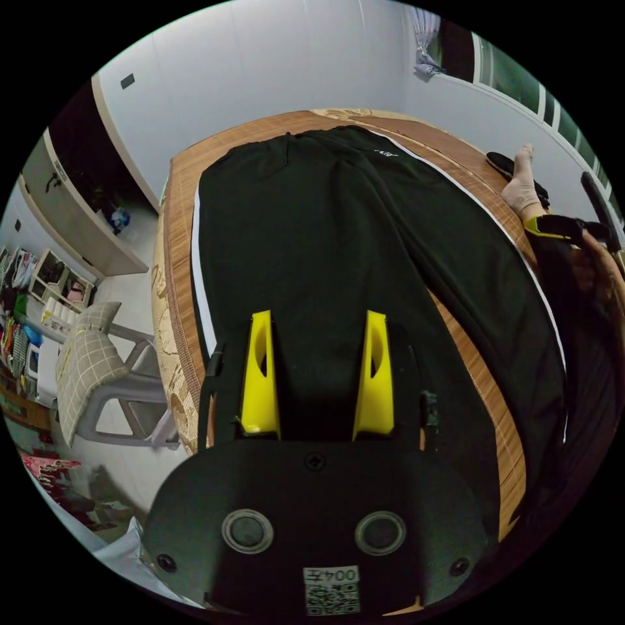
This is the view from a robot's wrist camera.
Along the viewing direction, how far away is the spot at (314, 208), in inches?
10.2 inches
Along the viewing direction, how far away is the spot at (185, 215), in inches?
12.2 inches
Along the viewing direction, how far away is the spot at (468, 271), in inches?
8.6 inches
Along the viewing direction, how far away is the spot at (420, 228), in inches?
9.6 inches
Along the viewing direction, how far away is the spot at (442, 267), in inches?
8.5 inches
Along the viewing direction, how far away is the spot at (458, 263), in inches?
8.7 inches
